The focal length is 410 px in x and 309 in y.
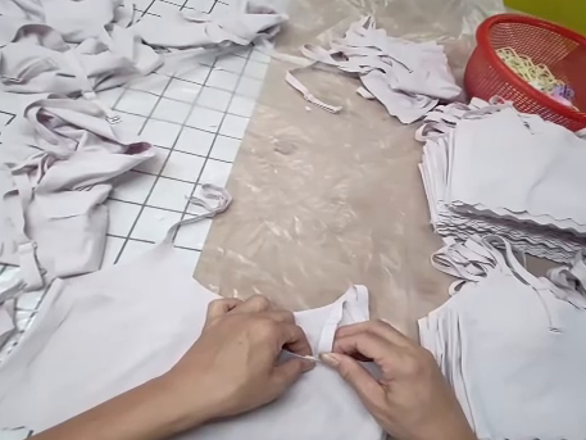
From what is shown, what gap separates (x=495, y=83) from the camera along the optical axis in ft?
2.000

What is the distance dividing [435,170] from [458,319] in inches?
8.94

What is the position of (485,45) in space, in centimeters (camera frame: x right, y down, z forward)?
(26.9, -32.0, 57.1)

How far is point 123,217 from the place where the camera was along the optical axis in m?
0.381

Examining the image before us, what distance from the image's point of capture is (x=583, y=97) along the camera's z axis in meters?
0.761

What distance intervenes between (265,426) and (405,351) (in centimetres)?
13.0

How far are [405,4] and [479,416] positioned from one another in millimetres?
825

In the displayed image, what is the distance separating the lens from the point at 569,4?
1.299 m

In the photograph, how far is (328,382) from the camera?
13.15 inches

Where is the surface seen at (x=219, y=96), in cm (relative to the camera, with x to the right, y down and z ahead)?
(-8.8, -19.9, 50.8)

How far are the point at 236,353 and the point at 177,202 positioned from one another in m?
0.208

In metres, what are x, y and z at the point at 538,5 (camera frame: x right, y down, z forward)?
(0.807, -0.927, 1.345)

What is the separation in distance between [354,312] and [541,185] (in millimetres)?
277

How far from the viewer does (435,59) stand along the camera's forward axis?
0.634m

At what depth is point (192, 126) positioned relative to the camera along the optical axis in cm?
46.4

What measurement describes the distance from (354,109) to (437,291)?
34.1 centimetres

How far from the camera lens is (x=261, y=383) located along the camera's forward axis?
0.264 metres

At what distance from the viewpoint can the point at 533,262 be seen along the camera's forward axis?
0.495 metres
